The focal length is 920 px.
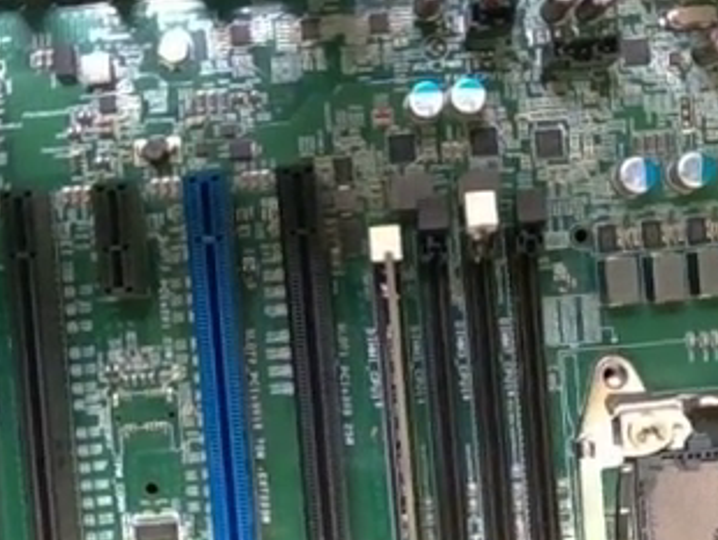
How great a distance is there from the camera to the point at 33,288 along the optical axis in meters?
0.198

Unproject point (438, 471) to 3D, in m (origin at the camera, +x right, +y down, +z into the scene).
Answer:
(0.018, 0.045, 0.205)

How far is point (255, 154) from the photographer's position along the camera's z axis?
0.209 metres

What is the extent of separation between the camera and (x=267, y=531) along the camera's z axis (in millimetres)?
207

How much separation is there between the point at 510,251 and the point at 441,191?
0.068ft

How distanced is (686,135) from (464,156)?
51mm

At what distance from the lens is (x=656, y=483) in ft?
0.674

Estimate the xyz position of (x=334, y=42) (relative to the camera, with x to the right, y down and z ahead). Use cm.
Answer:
(-0.6, -5.2, 21.0)

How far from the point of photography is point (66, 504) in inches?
8.02

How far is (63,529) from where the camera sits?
203 mm

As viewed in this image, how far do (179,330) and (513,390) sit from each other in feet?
0.253

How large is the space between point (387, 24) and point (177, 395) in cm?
9.7

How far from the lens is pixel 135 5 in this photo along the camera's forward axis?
8.25 inches

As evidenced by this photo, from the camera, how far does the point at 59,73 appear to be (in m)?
0.208

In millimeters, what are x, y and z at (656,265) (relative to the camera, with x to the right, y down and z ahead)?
(66, -1, 202)

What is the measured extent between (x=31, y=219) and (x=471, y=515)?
0.118 meters

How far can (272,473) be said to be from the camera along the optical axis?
0.208 m

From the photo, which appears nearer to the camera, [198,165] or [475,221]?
[475,221]

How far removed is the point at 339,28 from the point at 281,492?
10.7cm
